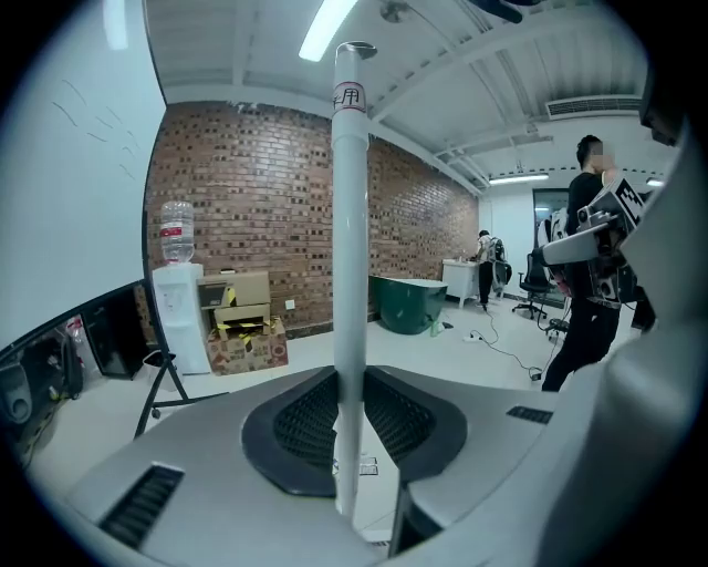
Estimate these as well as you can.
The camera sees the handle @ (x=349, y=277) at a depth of 0.1 meters.
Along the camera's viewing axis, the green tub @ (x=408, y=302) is 1.6 meters out.
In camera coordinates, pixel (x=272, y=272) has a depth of 1.5 meters.
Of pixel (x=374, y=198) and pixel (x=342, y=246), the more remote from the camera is pixel (x=374, y=198).
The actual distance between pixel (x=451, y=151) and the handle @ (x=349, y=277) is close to 3.3 meters.
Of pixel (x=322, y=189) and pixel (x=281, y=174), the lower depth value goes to pixel (x=281, y=174).
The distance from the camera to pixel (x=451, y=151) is 2.1 meters.
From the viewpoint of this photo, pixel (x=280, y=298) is 1.5 meters away.
